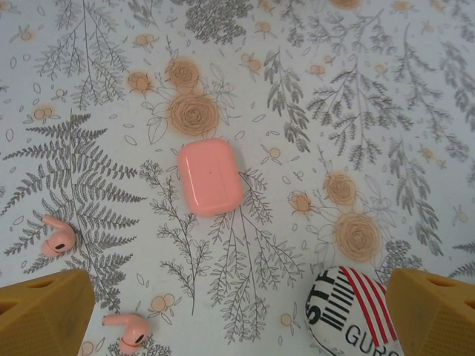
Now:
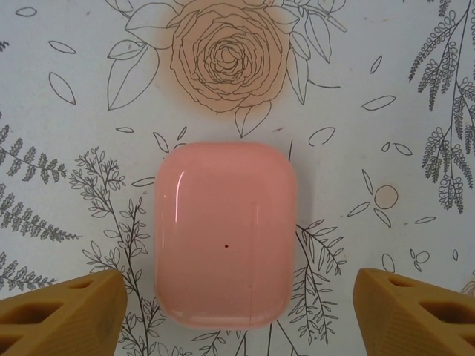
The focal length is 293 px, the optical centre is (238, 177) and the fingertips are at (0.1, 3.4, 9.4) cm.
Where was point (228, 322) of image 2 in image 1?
[220, 207]
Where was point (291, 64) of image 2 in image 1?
[219, 112]
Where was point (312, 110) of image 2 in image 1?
[233, 126]
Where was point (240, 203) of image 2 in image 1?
[211, 157]
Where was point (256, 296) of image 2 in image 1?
[227, 192]
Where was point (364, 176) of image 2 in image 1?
[262, 147]
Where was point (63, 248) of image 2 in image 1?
[140, 205]
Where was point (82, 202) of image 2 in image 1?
[145, 183]
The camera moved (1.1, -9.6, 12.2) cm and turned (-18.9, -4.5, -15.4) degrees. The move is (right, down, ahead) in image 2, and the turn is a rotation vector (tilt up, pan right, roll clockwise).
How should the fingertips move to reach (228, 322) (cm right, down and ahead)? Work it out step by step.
Match in image 1: (220, 207)
Lens distortion: small
With the camera's turn undone = (220, 207) rotated by (18.9, 4.5, 15.4) degrees = (249, 107)
Parallax in y = 107 - 322 = -215 px
Pixels from centre = 107 - 177 = -70 px
Depth = (focal length · move down - pixels from centre · move ahead) / parallax = (293 · (-9.6) - (-70) · 12.2) / (-215) = (-2812.8 - (-854)) / (-215) = -1958.8 / (-215) = 9.1 cm
Right of the camera = (x - centre x) · depth / focal length = (228 - 238) · 9.1 / 293 = -0.3 cm
Down from the camera = (y - centre y) · depth / focal length = (322 - 177) · 9.1 / 293 = 4.5 cm
Offset = (right, down, depth) - fingertips = (-0.3, 4.5, 9.1) - (0.1, 3.4, 9.4) = (-0.4, 1.1, -0.3) cm
Would the fingertips close on that exact spot? yes
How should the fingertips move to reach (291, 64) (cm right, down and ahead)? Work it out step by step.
Match in image 1: (219, 112)
Lens distortion: small
With the camera's turn undone = (219, 112) rotated by (18.9, 4.5, 15.4) degrees = (276, -1)
Parallax in y = -1 - 64 = -65 px
Pixels from centre = -1 - 177 = -178 px
Depth = (focal length · move down - pixels from centre · move ahead) / parallax = (293 · (-9.6) - (-178) · 12.2) / (-65) = (-2812.8 - (-2171.6)) / (-65) = -641.2 / (-65) = 9.9 cm
Right of the camera = (x - centre x) · depth / focal length = (291 - 238) · 9.9 / 293 = 1.8 cm
Down from the camera = (y - centre y) · depth / focal length = (64 - 177) · 9.9 / 293 = -3.8 cm
Offset = (right, down, depth) - fingertips = (1.8, -3.8, 9.9) - (0.1, 3.4, 9.4) = (1.7, -7.2, 0.5) cm
Would the fingertips close on that exact spot? no
